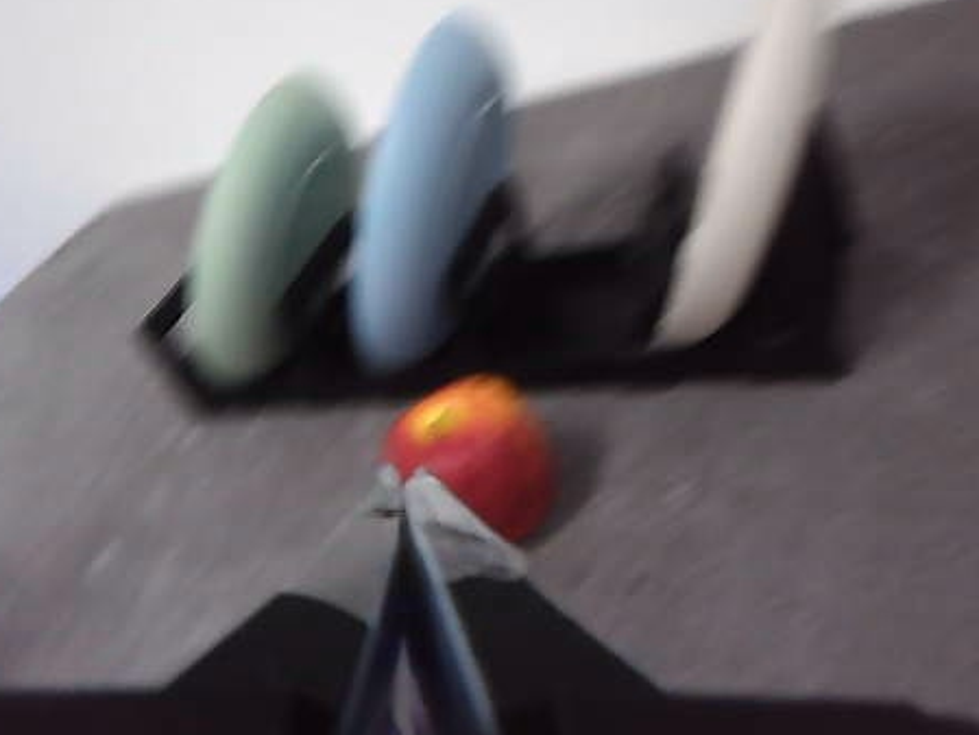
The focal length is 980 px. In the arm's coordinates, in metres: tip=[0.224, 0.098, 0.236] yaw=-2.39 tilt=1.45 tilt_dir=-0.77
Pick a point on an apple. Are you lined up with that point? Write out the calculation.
Apple: pixel (472, 452)
Going straight down, the gripper lands: below the picture
Gap right in the picture ≈ -0.031 m
Gap up in the picture ≈ 0.226 m
Picture right, in the arm's axes = (cos(yaw), sin(yaw)) = (cos(-2.39), sin(-2.39)) = (-0.731, -0.683)
Picture up, in the arm's axes = (-sin(yaw), cos(yaw)) = (0.683, -0.731)
Move = gap right × picture right + gap up × picture up = -0.031 × (-0.731, -0.683) + 0.226 × (0.683, -0.731) = (0.177, -0.144) m
Goal = tip + move = (0.224, 0.098) + (0.177, -0.144) = (0.401, -0.046) m
Length of the move = √(0.177² + (-0.144)²) = 0.228 m
Lined up (within 0.02 m)? 0.228 ≥ 0.02, so no
